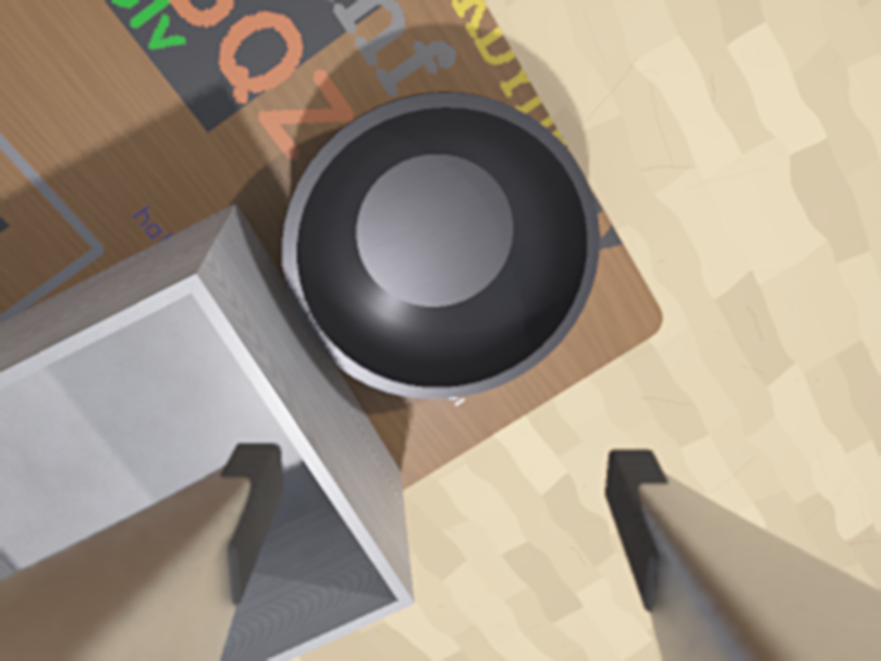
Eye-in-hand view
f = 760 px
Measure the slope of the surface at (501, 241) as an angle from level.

1°

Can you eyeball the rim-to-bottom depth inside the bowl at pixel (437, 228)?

2.9 cm

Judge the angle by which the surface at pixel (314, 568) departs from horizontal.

90°

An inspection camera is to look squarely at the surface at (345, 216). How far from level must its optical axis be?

58°

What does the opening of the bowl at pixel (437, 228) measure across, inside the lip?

9.7 cm

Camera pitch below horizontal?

66°

